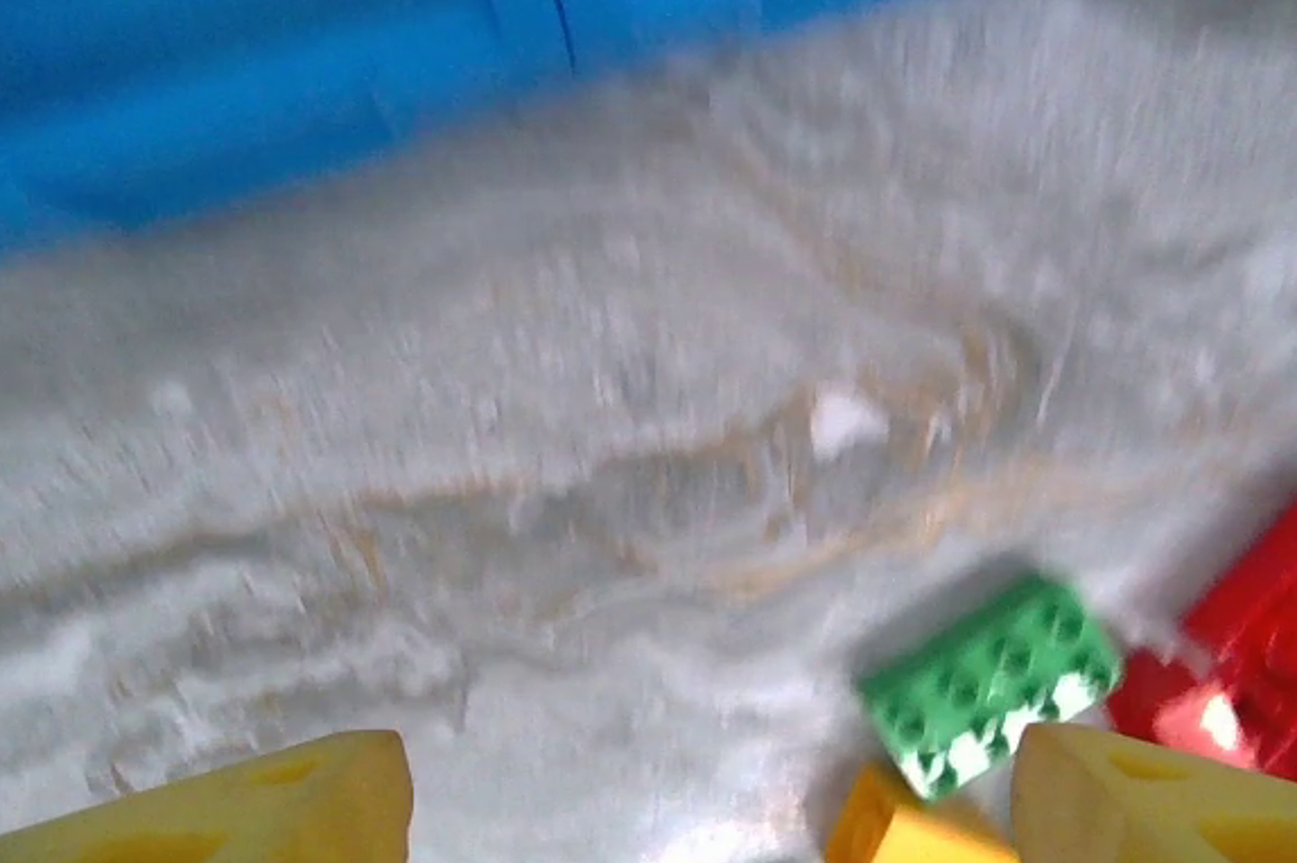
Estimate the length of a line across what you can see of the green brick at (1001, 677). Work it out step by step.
True size ≈ 6.2 cm
Edges: (889, 748), (1092, 621)
Size in pixels = √((1092 − 889)² + (748 − 621)²) = 239 px
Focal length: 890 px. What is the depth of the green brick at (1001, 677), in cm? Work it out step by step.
Distance from the camera = focal length × true size ÷ size in pixels = 890 × 6.2 ÷ 239 = 23.1 cm
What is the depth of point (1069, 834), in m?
0.079
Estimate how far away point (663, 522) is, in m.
0.243
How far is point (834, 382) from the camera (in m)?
0.244
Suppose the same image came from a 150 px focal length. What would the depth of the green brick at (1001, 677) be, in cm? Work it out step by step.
Distance from the camera = focal length × true size ÷ size in pixels = 150 × 6.2 ÷ 239 = 3.9 cm
